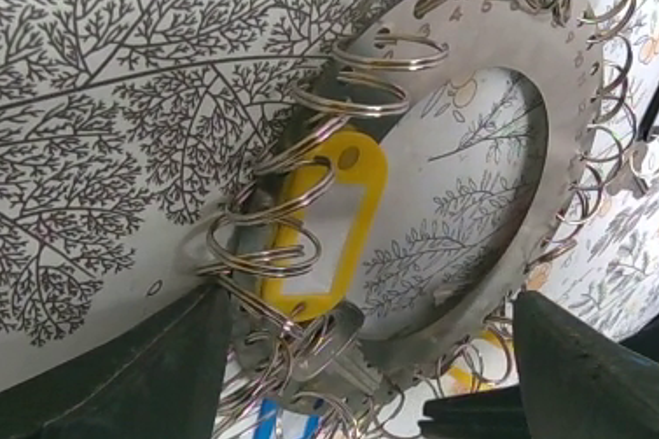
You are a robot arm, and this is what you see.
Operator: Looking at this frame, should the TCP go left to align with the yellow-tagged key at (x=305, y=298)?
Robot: Yes.
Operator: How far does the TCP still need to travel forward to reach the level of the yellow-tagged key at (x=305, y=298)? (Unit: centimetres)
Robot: 0.6
